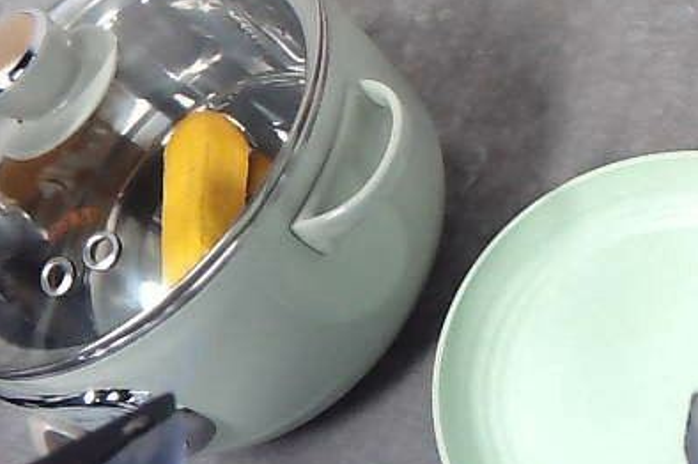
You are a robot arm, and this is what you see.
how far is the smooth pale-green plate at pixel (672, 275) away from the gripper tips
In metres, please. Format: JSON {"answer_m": 0.254}
